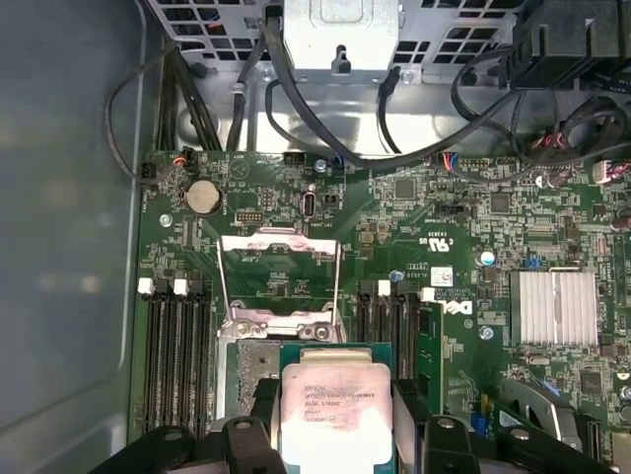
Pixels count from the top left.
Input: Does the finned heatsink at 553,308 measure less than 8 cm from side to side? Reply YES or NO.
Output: YES
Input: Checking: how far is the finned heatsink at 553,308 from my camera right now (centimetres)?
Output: 22.0
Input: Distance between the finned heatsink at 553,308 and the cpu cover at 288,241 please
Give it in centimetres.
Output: 15.7
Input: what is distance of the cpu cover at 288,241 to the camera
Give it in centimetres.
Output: 23.7
